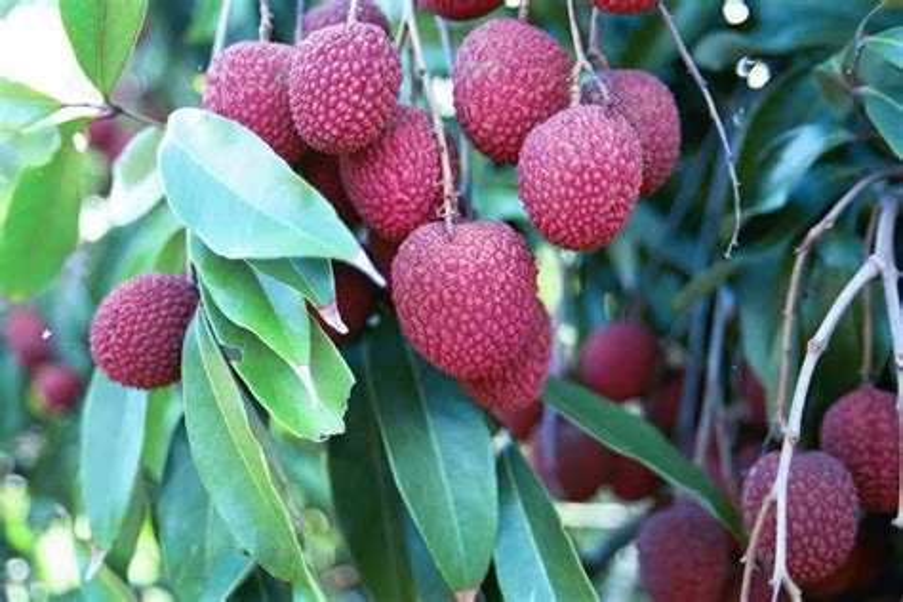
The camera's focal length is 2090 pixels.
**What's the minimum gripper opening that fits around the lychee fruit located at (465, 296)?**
around 1.3 in

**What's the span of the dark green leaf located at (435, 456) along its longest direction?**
around 2.9 in

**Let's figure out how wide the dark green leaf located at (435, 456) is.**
around 1.1 in

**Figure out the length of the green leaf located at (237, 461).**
around 2.8 in

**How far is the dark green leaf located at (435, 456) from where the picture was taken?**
around 21.8 in

